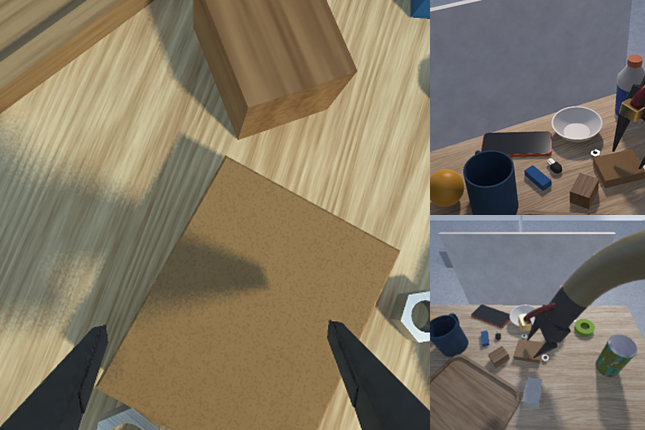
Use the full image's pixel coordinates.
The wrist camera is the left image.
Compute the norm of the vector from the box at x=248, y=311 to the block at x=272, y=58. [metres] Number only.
0.078
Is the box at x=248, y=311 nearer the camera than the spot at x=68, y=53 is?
yes
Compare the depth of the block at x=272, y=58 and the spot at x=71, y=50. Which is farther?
spot at x=71, y=50
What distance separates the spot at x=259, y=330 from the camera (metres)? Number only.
0.131
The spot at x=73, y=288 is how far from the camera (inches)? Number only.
5.9
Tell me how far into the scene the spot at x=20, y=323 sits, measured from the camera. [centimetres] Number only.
14.8
